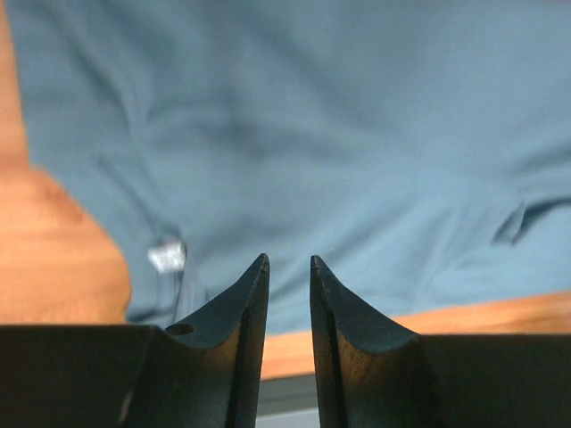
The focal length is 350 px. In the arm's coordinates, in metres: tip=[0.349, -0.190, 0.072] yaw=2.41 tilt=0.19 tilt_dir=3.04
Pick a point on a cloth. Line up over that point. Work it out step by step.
Cloth: at (384, 137)
Going straight down, the gripper lands at: (273, 182)
Error right in the picture ~ 0.059 m
Error up in the picture ~ 0.024 m
Picture right, in the arm's axes = (cos(yaw), sin(yaw)) = (cos(2.41), sin(2.41)) = (-0.744, 0.668)
Picture up, in the arm's axes = (-sin(yaw), cos(yaw)) = (-0.668, -0.744)
Move = error right * picture right + error up * picture up = 0.059 * (-0.744, 0.668) + 0.024 * (-0.668, -0.744) = (-0.060, 0.022) m
Goal = tip + move = (0.349, -0.190) + (-0.060, 0.022) = (0.289, -0.168) m
Distance to move = sqrt((-0.060)**2 + 0.022**2) = 0.064 m
Lined up to begin with (within 0.02 m)? 0.064 >= 0.02, so no
